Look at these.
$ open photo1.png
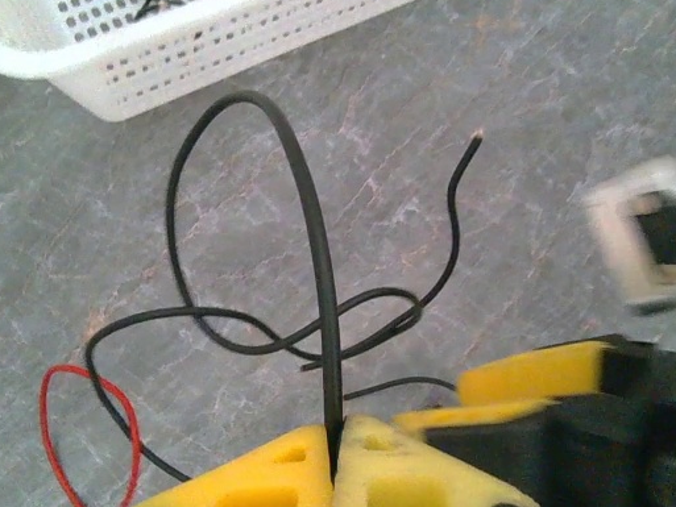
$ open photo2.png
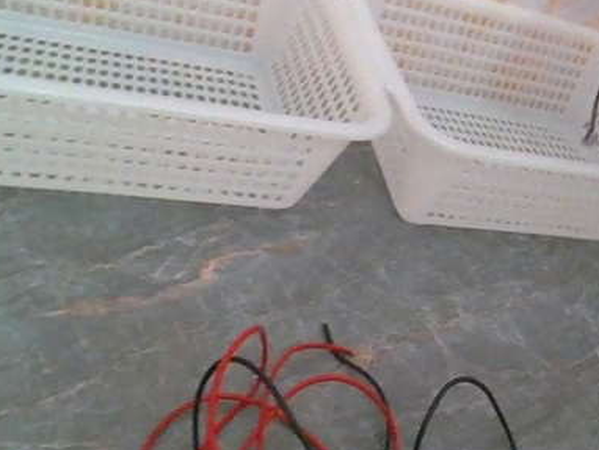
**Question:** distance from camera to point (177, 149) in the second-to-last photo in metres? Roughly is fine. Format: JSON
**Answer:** {"estimate_m": 0.35}

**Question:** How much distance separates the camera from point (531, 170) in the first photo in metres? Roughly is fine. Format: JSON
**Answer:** {"estimate_m": 0.37}

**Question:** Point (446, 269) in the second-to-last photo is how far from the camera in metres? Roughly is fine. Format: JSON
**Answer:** {"estimate_m": 0.33}

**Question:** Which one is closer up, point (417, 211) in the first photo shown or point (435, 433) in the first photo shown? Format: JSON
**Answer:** {"estimate": "point (435, 433) in the first photo shown"}

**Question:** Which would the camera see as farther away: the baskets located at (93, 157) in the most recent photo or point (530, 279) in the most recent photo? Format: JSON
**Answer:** {"estimate": "point (530, 279) in the most recent photo"}

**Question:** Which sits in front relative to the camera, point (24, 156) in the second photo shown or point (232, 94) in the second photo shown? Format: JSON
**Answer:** {"estimate": "point (24, 156) in the second photo shown"}

